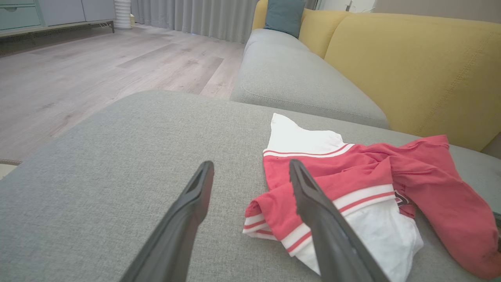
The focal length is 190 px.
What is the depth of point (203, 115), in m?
0.356
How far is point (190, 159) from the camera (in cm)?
25.3
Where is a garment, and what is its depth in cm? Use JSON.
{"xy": [378, 178], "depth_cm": 20.9}
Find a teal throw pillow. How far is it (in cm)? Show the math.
Location: (284, 13)
Edge pixels: (266, 12), (300, 19)
Size in pixels = sqrt((300 - 266)^2 + (19 - 12)^2) = 35 px
Physical size ≈ 43.2 cm
Depth = focal length * physical size / size in pixels = 190 * 43.2 / 35 = 234.5 cm
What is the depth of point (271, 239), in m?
0.187
